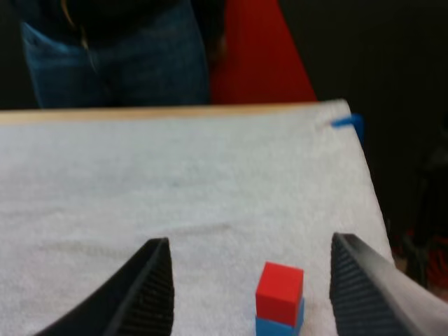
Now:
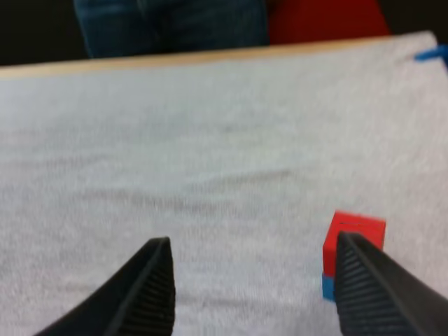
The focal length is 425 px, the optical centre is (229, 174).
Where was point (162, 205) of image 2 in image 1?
[115, 256]
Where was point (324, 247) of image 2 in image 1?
[257, 294]
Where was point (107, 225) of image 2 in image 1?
[64, 276]
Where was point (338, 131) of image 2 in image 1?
[269, 188]
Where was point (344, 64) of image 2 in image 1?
[274, 127]
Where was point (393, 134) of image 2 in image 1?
[314, 192]
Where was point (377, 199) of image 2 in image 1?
[300, 250]
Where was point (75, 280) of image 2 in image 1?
[36, 329]
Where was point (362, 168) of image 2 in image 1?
[288, 222]
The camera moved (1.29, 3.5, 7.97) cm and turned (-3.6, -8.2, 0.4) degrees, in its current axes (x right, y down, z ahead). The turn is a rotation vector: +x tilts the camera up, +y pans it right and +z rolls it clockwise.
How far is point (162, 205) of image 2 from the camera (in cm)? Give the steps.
In image 1: (115, 256)
Lens distortion: small
With the camera's turn undone = (115, 256) rotated by (3.6, 8.2, -0.4) degrees = (179, 227)
Shift in y = 227 - 205 = 22 px
Pixels from centre = 227 - 174 = 53 px
Depth = (focal length × move down - pixels from centre × move ahead) / shift = (425 × 3.5 - 53 × 7.97) / 22 = (1487.5 - 422.41) / 22 = 1065.09 / 22 = 48.4 cm
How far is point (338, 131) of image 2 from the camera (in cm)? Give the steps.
In image 1: (269, 188)
Lens distortion: small
With the camera's turn undone = (269, 188) rotated by (3.6, 8.2, -0.4) degrees = (332, 161)
Shift in y = 161 - 131 = 30 px
Pixels from centre = 161 - 174 = -13 px
Depth = (focal length × move down - pixels from centre × move ahead) / shift = (425 × 3.5 - (-13) × 7.97) / 30 = (1487.5 - (-103.61)) / 30 = 1591.11 / 30 = 53.0 cm
